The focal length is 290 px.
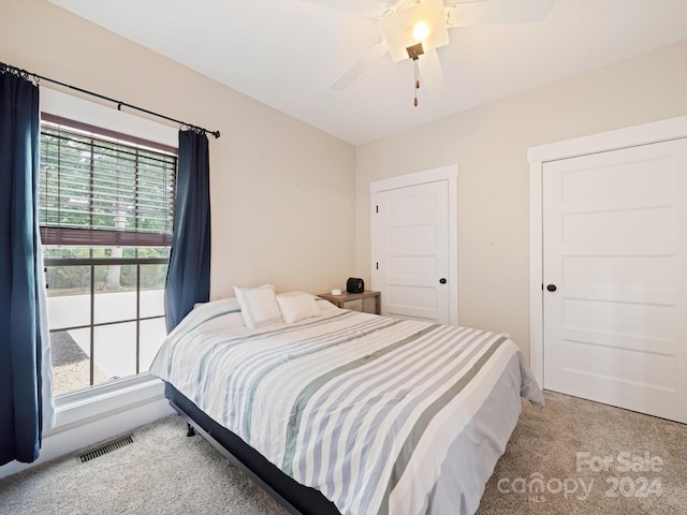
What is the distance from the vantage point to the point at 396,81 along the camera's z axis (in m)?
2.51

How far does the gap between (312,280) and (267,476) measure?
2.21 metres

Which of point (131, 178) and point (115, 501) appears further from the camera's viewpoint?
point (131, 178)

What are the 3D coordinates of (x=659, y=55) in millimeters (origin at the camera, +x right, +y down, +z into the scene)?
(2386, -1527, 2162)

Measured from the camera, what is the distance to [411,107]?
297cm

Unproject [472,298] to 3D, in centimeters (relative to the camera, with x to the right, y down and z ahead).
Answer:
(137, 44, 304)

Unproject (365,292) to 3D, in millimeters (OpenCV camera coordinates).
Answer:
(282, 447, 3668)

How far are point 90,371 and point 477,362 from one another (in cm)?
257

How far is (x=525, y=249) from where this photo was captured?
2727 mm

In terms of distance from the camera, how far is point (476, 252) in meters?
3.02

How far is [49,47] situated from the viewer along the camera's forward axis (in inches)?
69.7

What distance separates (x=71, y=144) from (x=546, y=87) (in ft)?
12.5

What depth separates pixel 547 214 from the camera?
103 inches

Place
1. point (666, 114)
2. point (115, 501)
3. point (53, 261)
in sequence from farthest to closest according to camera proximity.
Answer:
point (666, 114), point (53, 261), point (115, 501)

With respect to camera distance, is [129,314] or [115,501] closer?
[115,501]

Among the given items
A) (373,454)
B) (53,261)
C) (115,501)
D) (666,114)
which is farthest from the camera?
(666,114)

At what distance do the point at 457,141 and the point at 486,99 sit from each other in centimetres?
45

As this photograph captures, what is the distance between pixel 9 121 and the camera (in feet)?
5.07

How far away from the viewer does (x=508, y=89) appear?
2686 mm

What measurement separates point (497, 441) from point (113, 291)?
8.50 ft

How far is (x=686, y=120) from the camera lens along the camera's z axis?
2.07m

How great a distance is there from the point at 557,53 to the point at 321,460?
3093mm

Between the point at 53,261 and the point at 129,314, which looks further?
the point at 129,314
